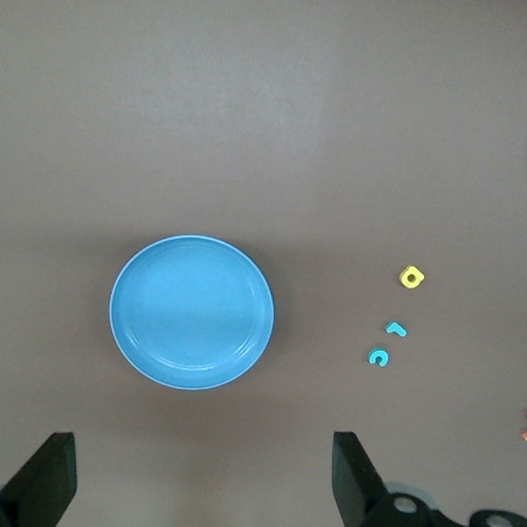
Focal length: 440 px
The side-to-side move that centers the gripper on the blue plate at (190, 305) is 4.4 centimetres left.
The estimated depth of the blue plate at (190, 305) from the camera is 55.0 centimetres.
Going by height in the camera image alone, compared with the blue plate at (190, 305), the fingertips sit lower.
